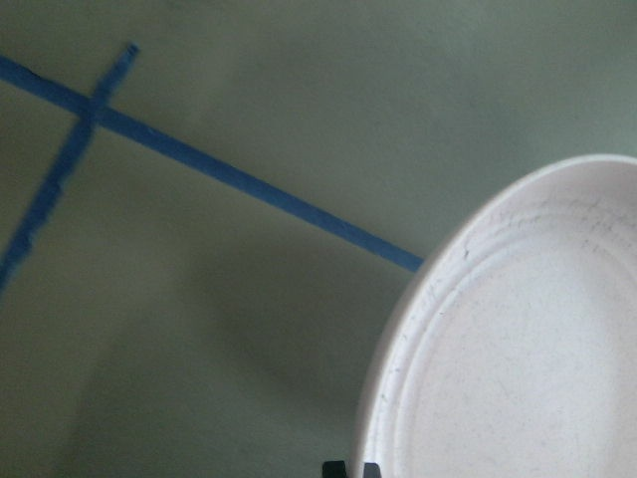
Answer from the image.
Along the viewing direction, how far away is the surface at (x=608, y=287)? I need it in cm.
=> 22.6 cm
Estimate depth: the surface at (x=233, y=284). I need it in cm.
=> 24.3 cm
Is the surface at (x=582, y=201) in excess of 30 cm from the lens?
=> nope
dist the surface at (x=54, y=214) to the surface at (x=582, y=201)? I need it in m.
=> 0.239 m
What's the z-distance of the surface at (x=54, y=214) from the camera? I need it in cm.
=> 21.3 cm
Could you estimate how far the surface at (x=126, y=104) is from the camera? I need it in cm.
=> 22.1 cm
